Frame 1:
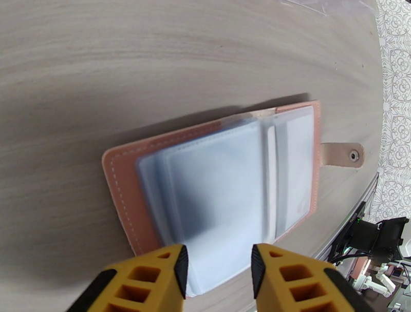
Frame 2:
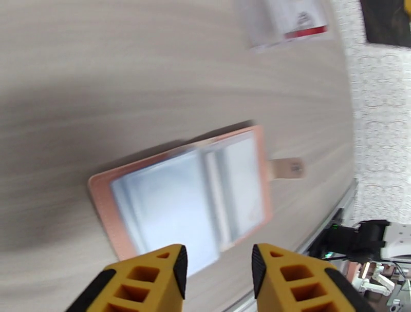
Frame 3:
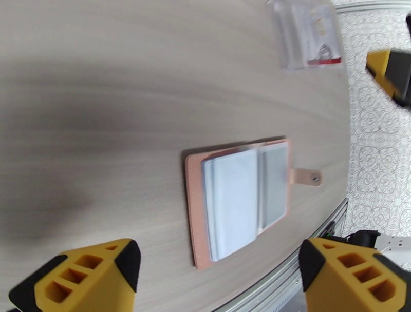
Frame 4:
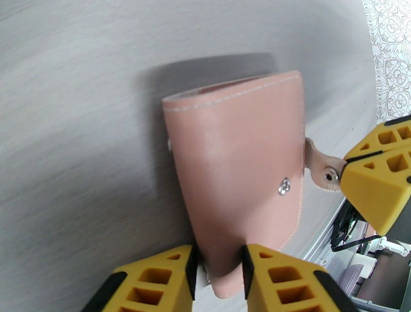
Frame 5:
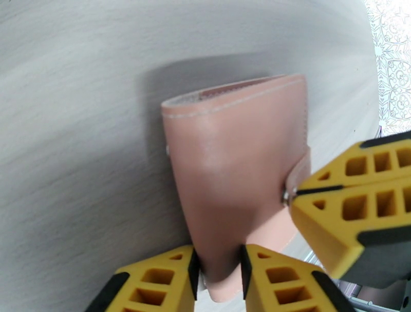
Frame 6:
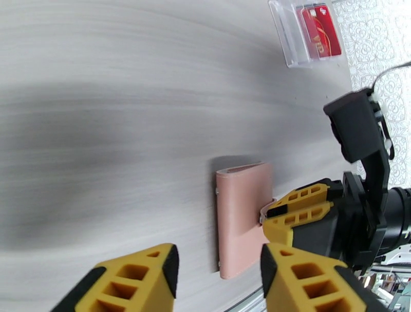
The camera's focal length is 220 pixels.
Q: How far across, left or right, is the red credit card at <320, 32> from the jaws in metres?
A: right 0.167
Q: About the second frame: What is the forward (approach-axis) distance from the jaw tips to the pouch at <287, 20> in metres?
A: 0.190
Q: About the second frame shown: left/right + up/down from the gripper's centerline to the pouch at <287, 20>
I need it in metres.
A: right 0.086, then up 0.126
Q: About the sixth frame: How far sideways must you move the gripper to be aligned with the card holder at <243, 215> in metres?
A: right 0.027
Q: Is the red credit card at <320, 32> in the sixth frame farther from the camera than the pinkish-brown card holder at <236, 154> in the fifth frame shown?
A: Yes
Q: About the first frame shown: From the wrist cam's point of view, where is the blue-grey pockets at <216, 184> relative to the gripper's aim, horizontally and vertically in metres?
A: left 0.000, then up 0.025
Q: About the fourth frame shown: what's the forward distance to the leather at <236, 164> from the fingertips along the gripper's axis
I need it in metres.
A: 0.005
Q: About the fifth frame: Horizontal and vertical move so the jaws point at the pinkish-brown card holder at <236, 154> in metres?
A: right 0.006, then up 0.052
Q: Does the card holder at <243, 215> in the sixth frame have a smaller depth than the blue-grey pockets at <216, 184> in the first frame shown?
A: No
